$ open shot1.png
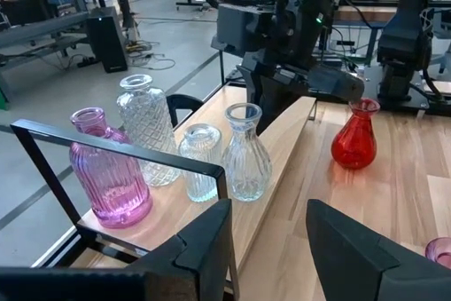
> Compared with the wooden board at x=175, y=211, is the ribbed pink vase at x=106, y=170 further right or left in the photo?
left
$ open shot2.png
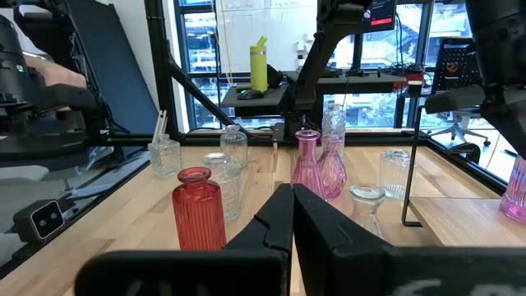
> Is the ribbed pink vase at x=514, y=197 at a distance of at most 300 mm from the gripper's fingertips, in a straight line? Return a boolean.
false
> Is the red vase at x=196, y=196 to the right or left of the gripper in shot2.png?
left
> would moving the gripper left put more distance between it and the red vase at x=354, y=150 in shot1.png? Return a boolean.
true
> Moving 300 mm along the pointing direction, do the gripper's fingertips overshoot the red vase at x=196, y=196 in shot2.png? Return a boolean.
true
